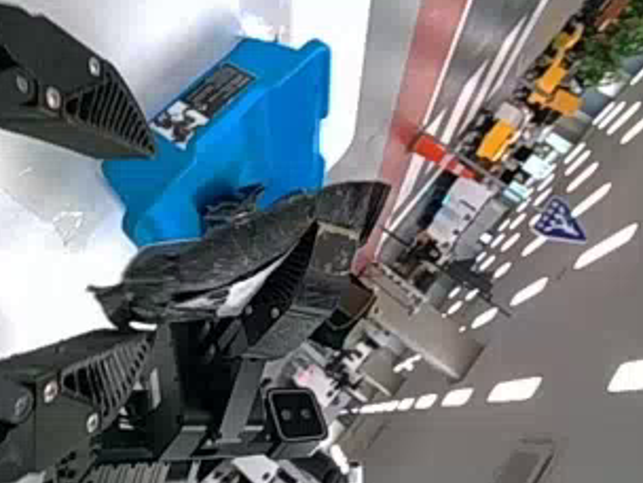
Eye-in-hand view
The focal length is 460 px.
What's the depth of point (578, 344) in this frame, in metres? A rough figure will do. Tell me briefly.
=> Point (578, 344) is at a depth of 4.5 m.
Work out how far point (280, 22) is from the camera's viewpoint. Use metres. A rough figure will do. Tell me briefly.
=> The range from the camera to point (280, 22) is 0.4 m.
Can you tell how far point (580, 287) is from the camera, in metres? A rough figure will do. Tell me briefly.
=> The camera is separated from point (580, 287) by 5.4 m.
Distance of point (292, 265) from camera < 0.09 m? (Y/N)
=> N.
